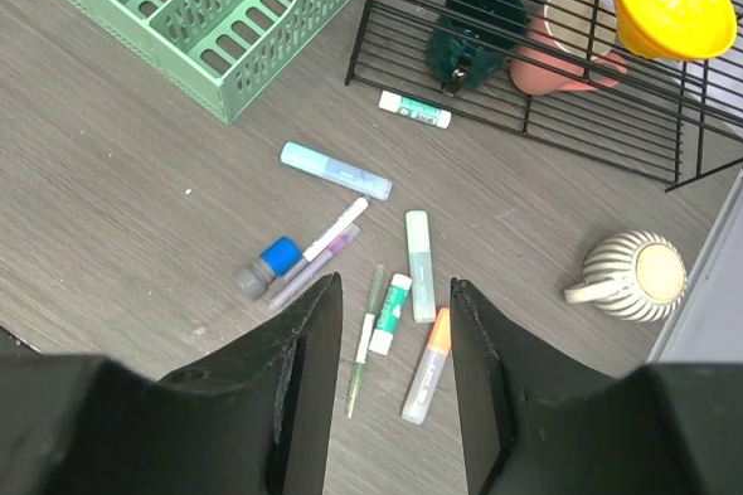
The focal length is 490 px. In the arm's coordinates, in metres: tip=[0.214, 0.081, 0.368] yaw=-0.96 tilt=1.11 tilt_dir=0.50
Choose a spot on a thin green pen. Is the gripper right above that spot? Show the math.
Thin green pen: pixel (370, 311)
Where the gripper would land: (318, 325)
Gap right in the image ≈ 0.052 m
Gap up in the image ≈ 0.015 m
Image right, in the arm's axes = (cos(yaw), sin(yaw)) = (cos(-0.96), sin(-0.96)) = (0.574, -0.819)
Image up, in the arm's axes = (-sin(yaw), cos(yaw)) = (0.819, 0.574)
Move = gap right * image right + gap up * image up = 0.052 * (0.574, -0.819) + 0.015 * (0.819, 0.574) = (0.042, -0.034) m
New position = tip + move = (0.214, 0.081) + (0.042, -0.034) = (0.256, 0.047) m
Length of the move = sqrt(0.042^2 + (-0.034)^2) = 0.054 m
Lined up (within 0.02 m)? 0.054 >= 0.02, so no
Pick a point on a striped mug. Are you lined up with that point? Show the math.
Striped mug: pixel (634, 273)
Where the gripper would land: (318, 325)
Gap right in the image ≈ 0.312 m
Gap up in the image ≈ 0.055 m
Image right, in the arm's axes = (cos(yaw), sin(yaw)) = (cos(-0.96), sin(-0.96)) = (0.574, -0.819)
Image up, in the arm's axes = (-sin(yaw), cos(yaw)) = (0.819, 0.574)
Move = gap right * image right + gap up * image up = 0.312 * (0.574, -0.819) + 0.055 * (0.819, 0.574) = (0.224, -0.224) m
New position = tip + move = (0.214, 0.081) + (0.224, -0.224) = (0.438, -0.143) m
Length of the move = sqrt(0.224^2 + (-0.224)^2) = 0.317 m
Lined up (within 0.02 m)? 0.317 >= 0.02, so no
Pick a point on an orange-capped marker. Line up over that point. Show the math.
Orange-capped marker: pixel (421, 393)
Where the gripper would land: (318, 325)
Gap right in the image ≈ 0.103 m
Gap up in the image ≈ -0.064 m
Image right, in the arm's axes = (cos(yaw), sin(yaw)) = (cos(-0.96), sin(-0.96)) = (0.574, -0.819)
Image up, in the arm's axes = (-sin(yaw), cos(yaw)) = (0.819, 0.574)
Move = gap right * image right + gap up * image up = 0.103 * (0.574, -0.819) + (-0.064) * (0.819, 0.574) = (0.007, -0.121) m
New position = tip + move = (0.214, 0.081) + (0.007, -0.121) = (0.221, -0.040) m
Length of the move = sqrt(0.007^2 + (-0.121)^2) = 0.121 m
Lined up before the move (within 0.02 m)? 0.121 >= 0.02, so no
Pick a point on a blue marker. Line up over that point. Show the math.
Blue marker: pixel (295, 156)
Where the gripper would land: (318, 325)
Gap right in the image ≈ -0.033 m
Gap up in the image ≈ 0.168 m
Image right, in the arm's axes = (cos(yaw), sin(yaw)) = (cos(-0.96), sin(-0.96)) = (0.574, -0.819)
Image up, in the arm's axes = (-sin(yaw), cos(yaw)) = (0.819, 0.574)
Move = gap right * image right + gap up * image up = -0.033 * (0.574, -0.819) + 0.168 * (0.819, 0.574) = (0.119, 0.123) m
New position = tip + move = (0.214, 0.081) + (0.119, 0.123) = (0.333, 0.204) m
Length of the move = sqrt(0.119^2 + 0.123^2) = 0.171 m
Lined up before the move (within 0.02 m)? 0.171 >= 0.02, so no
